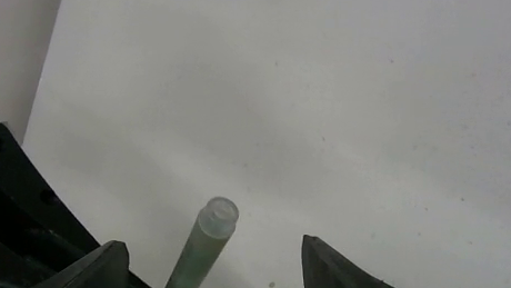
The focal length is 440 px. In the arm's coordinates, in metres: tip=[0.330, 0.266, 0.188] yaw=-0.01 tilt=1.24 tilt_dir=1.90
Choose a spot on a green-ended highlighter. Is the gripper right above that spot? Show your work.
Green-ended highlighter: pixel (213, 227)
Going straight down, the gripper lands at: (214, 247)
Offset right in the picture ~ 0.018 m
Offset up in the picture ~ 0.003 m
Picture right, in the arm's axes = (cos(yaw), sin(yaw)) = (cos(-0.01), sin(-0.01)) = (1.000, -0.010)
Picture up, in the arm's axes = (-sin(yaw), cos(yaw)) = (0.010, 1.000)
Move = offset right * picture right + offset up * picture up = 0.018 * (1.000, -0.010) + 0.003 * (0.010, 1.000) = (0.018, 0.003) m
New position = tip + move = (0.330, 0.266) + (0.018, 0.003) = (0.348, 0.269) m
Distance to move = sqrt(0.018**2 + 0.003**2) = 0.018 m
Lined up (within 0.02 m)? 0.018 < 0.02, so yes
